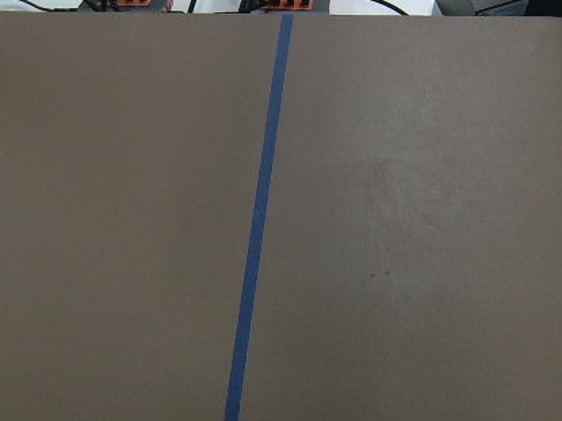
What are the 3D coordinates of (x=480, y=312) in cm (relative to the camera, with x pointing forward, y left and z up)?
(43.8, -14.0, -7.2)

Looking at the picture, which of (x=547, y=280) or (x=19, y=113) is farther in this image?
(x=19, y=113)

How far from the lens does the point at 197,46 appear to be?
1.810 feet

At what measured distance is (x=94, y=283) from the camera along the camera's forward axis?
475 mm

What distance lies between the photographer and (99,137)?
525 millimetres

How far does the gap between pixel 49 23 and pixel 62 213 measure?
0.19m

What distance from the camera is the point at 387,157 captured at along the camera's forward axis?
49.2cm

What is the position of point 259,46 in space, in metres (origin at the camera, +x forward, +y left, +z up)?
(0.545, 0.019, 0.141)

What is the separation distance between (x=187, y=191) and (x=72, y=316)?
0.423 feet

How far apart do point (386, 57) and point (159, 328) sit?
11.34 inches

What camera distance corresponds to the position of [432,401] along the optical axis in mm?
417

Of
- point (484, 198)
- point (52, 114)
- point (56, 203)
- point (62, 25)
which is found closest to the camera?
point (484, 198)

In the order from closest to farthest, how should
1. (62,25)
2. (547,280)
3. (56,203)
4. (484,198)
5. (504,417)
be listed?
(504,417) < (547,280) < (484,198) < (56,203) < (62,25)

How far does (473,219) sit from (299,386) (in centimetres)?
17.7

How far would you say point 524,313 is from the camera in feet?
1.43

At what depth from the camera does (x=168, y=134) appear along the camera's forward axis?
20.46 inches

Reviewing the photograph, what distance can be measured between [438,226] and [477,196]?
39mm

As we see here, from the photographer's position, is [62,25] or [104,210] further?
[62,25]

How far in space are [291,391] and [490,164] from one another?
0.751ft

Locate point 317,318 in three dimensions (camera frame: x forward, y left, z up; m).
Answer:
(0.447, -0.026, -0.078)

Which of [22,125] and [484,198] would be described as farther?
[22,125]

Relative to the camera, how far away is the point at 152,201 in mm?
497

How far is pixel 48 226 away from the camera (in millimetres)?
497
